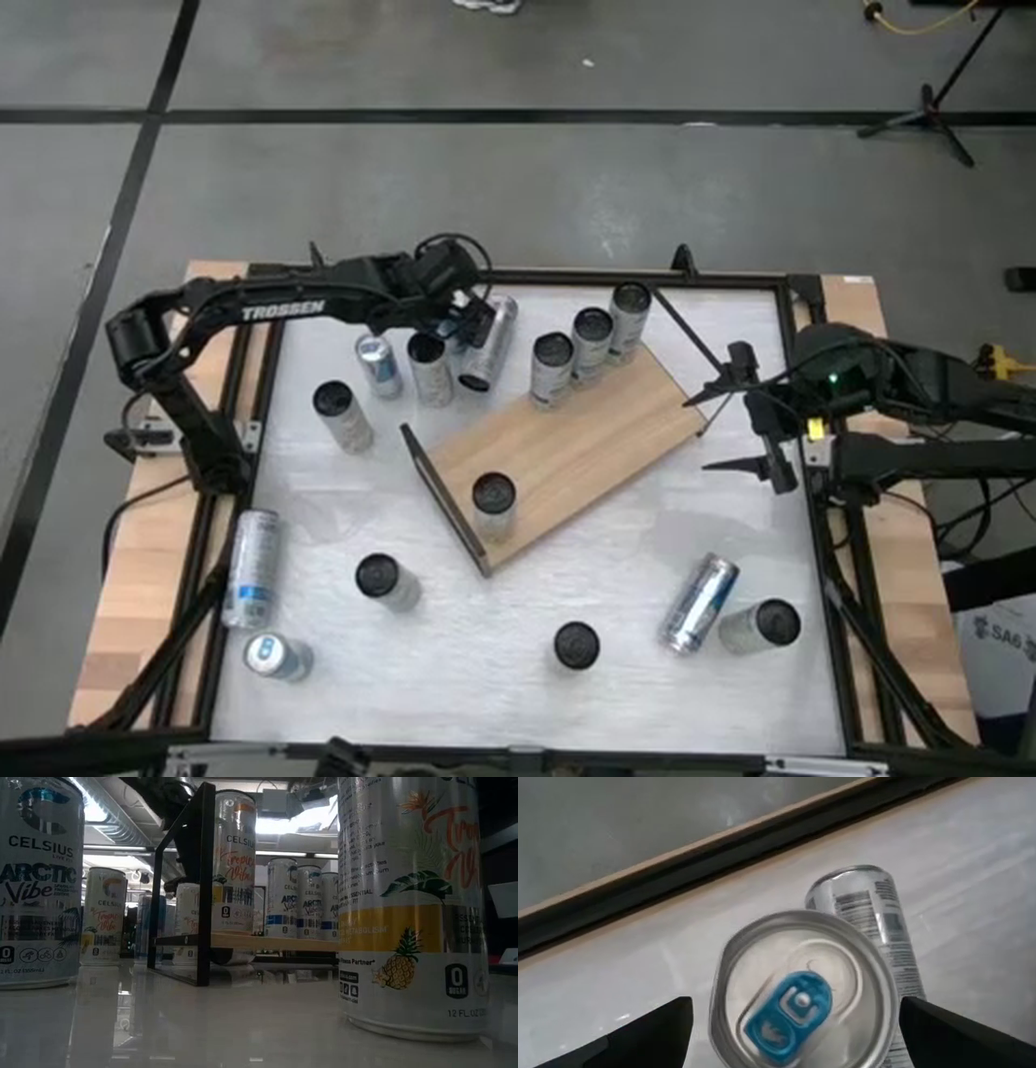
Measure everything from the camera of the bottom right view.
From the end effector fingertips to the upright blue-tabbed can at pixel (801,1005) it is 26 mm.
